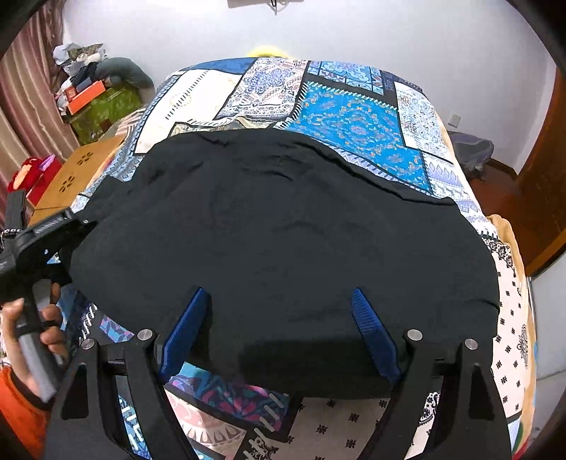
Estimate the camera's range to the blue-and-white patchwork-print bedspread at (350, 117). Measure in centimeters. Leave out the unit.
38.0
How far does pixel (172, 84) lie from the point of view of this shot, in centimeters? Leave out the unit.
42.3
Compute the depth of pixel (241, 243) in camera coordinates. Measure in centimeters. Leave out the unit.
13.9
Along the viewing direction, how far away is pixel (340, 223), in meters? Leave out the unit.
0.146
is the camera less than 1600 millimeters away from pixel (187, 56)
yes
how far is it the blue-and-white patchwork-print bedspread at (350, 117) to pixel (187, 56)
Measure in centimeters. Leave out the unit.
129.5
